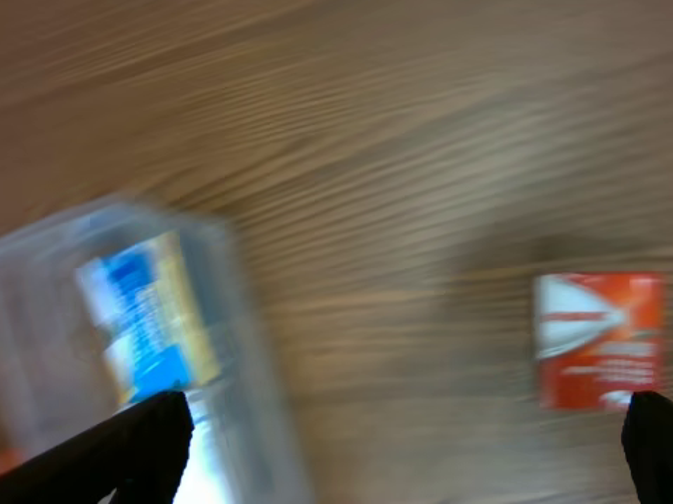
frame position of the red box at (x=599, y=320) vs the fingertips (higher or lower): higher
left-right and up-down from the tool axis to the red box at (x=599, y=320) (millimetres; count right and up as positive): (110, -71)
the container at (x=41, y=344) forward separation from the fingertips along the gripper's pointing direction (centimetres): 24.7
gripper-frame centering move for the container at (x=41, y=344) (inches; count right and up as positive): (-12.3, -6.5)
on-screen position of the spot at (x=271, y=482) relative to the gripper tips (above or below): below
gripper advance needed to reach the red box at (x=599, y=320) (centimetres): 14.4
